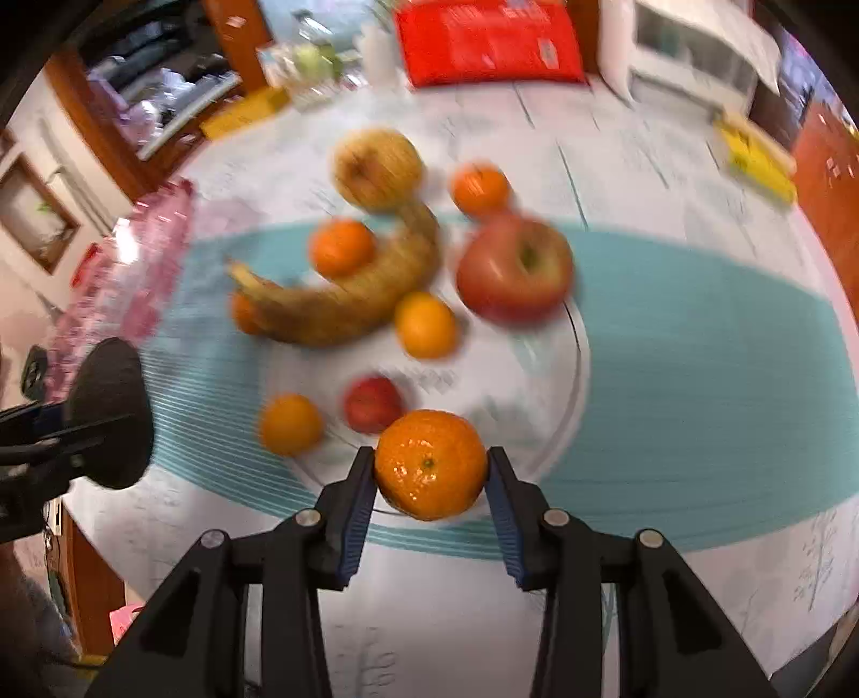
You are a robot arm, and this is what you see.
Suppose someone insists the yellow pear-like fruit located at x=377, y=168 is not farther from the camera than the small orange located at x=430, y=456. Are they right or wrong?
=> Wrong
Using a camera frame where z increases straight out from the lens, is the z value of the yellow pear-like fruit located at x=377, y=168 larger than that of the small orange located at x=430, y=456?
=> Yes
